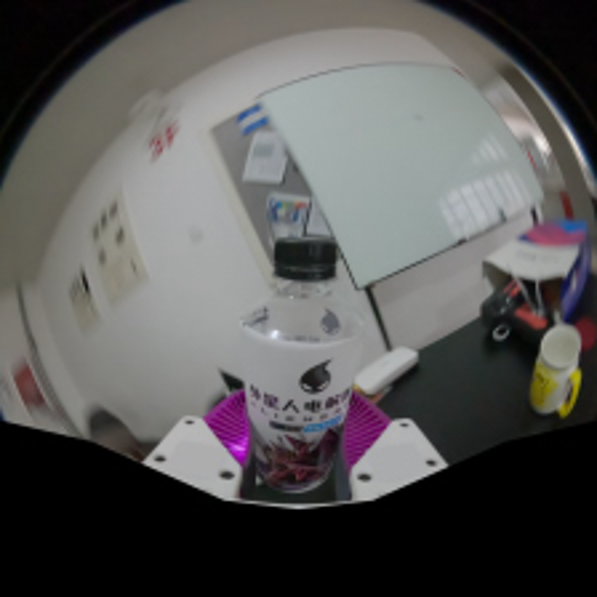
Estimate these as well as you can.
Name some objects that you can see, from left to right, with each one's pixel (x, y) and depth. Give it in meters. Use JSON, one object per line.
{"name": "white wall switch panel", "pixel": [121, 267], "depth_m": 1.276}
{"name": "gray bulletin board", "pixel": [230, 142], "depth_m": 1.032}

